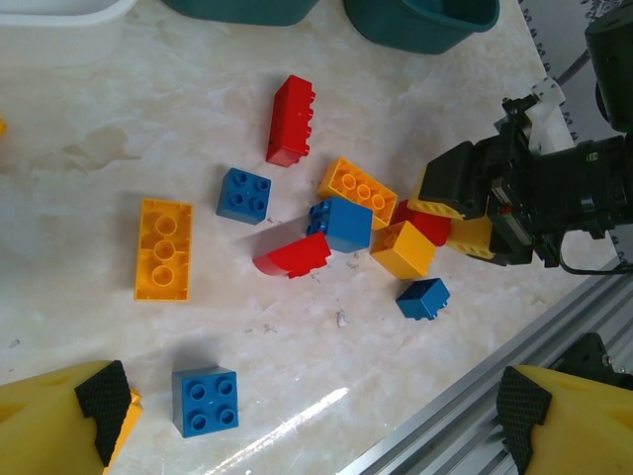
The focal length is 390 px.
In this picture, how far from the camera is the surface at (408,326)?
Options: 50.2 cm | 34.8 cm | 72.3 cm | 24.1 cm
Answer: 34.8 cm
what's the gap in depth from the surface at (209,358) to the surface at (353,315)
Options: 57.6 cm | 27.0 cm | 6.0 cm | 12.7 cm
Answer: 6.0 cm
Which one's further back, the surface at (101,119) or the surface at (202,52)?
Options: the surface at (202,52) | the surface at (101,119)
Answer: the surface at (202,52)
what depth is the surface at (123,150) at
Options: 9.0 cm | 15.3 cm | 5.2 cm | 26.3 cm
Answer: 26.3 cm
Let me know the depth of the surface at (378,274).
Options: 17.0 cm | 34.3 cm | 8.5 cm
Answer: 34.3 cm
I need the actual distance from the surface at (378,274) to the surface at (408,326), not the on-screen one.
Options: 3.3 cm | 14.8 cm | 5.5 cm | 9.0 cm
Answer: 5.5 cm
